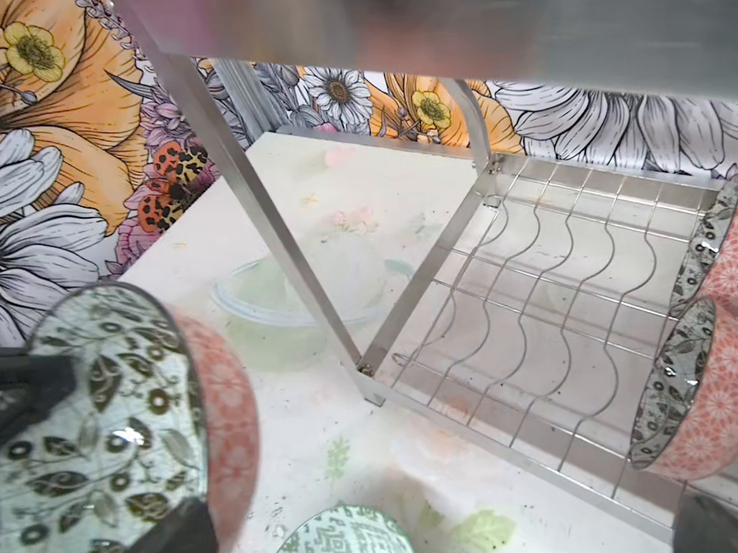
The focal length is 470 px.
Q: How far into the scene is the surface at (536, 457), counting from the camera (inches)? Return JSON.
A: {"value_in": 15.0}
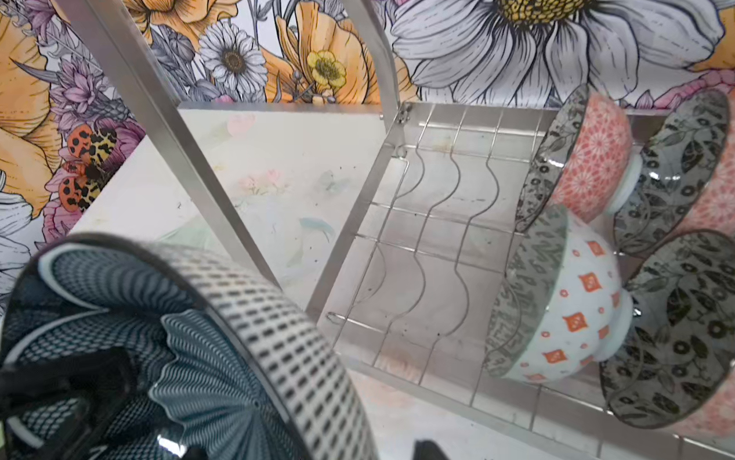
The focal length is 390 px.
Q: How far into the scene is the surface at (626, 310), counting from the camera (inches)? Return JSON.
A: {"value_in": 10.1}
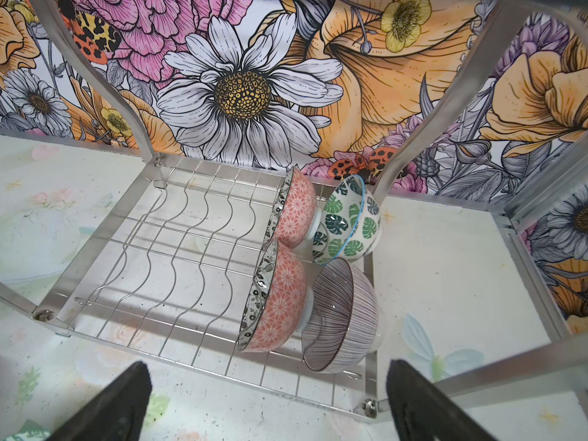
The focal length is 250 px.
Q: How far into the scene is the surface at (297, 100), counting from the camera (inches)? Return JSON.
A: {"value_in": 17.3}
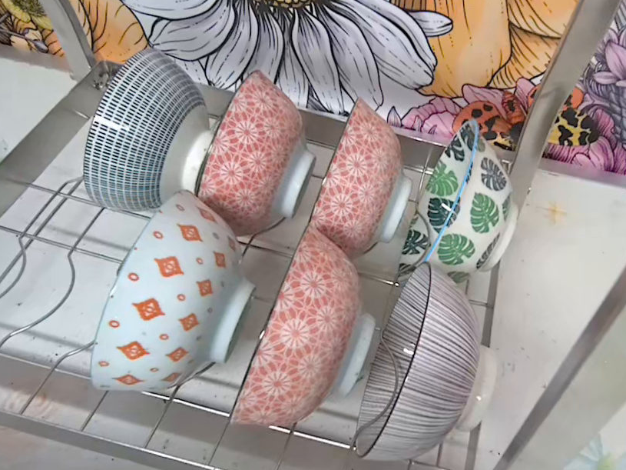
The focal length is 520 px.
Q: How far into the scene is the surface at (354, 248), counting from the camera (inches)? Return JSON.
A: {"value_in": 14.3}
